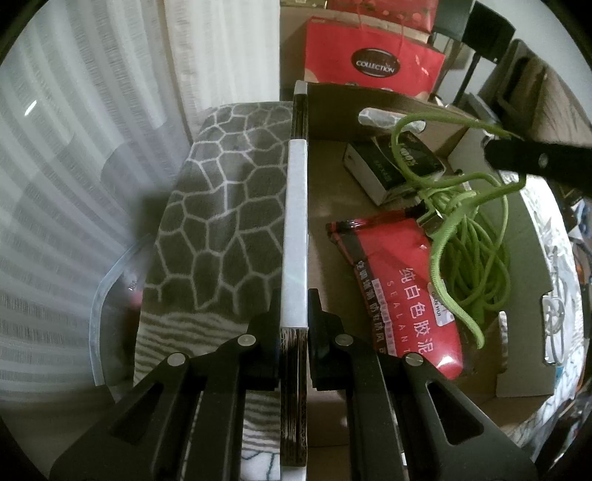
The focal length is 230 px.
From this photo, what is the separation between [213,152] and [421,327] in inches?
8.34

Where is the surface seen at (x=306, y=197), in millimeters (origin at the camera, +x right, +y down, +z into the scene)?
(5, -18, 96)

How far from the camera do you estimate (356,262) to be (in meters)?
0.119

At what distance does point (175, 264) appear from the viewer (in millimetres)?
149

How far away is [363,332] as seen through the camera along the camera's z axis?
0.127 metres

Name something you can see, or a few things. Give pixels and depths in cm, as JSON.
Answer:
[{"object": "cardboard box", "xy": [389, 107], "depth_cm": 16.1}, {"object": "grey patterned cloth", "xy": [222, 207], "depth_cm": 16.9}, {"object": "red packet", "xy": [403, 285], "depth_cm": 9.8}, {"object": "small black carton", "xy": [392, 167], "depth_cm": 14.9}]

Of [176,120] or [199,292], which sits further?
[176,120]

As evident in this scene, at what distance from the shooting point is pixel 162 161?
0.900 ft

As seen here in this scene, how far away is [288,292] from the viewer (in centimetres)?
8.0

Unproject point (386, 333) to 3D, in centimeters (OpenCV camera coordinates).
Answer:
(4.2, 4.3, 9.2)

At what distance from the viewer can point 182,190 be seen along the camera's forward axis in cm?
17.7

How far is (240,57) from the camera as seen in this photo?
0.262 m

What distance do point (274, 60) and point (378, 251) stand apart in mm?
395

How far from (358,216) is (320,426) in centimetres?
14.5

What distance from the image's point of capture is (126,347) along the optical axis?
0.311 meters

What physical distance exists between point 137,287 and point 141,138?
287 millimetres

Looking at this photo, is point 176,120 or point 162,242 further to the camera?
point 176,120
